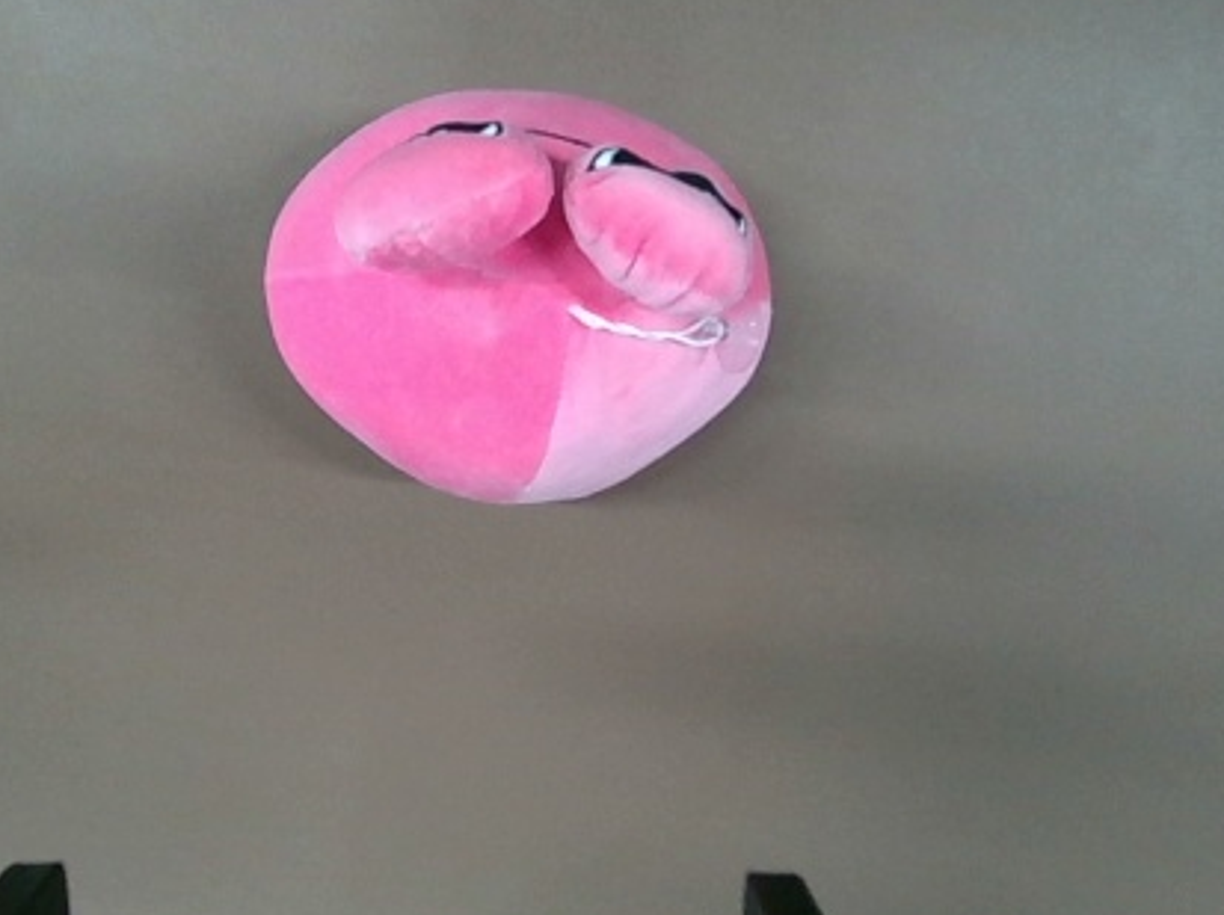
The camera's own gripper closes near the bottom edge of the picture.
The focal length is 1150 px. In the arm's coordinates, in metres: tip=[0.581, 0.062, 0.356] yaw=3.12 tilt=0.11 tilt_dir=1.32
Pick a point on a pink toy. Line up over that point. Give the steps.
Pink toy: pixel (517, 279)
Where the gripper would land: (473, 497)
Offset right in the image ≈ 0.016 m
Offset up in the image ≈ 0.079 m
Image right, in the arm's axes = (cos(yaw), sin(yaw)) = (cos(3.12), sin(3.12)) = (-1.000, 0.022)
Image up, in the arm's axes = (-sin(yaw), cos(yaw)) = (-0.022, -1.000)
Move = offset right * image right + offset up * image up = 0.016 * (-1.000, 0.022) + 0.079 * (-0.022, -1.000) = (-0.018, -0.079) m
Target = tip + move = (0.581, 0.062) + (-0.018, -0.079) = (0.563, -0.017) m
Distance to move = sqrt((-0.018)^2 + (-0.079)^2) = 0.081 m
Lined up before the move (within 0.02 m)? 0.081 >= 0.02, so no
